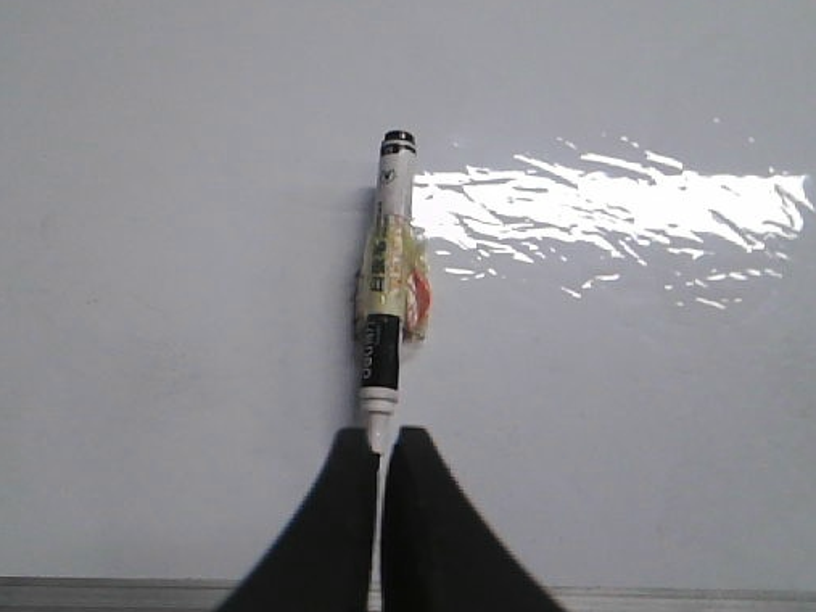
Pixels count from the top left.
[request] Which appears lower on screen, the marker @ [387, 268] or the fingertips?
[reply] the fingertips
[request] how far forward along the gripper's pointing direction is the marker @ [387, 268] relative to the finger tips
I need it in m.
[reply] 0.188 m
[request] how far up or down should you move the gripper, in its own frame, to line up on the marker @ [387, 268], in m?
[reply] down 0.038 m
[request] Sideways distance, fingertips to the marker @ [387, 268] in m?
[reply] right 0.005 m
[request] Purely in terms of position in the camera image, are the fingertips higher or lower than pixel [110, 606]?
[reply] higher
